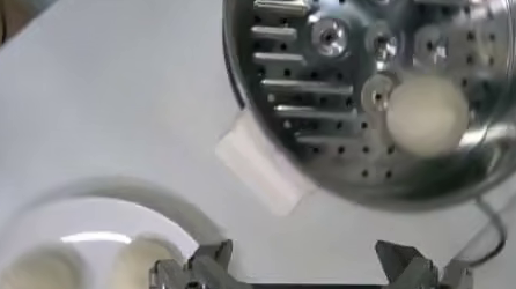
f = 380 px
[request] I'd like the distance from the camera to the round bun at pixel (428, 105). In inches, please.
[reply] approximately 12.9 in
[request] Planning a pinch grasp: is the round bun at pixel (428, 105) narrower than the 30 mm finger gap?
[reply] nope
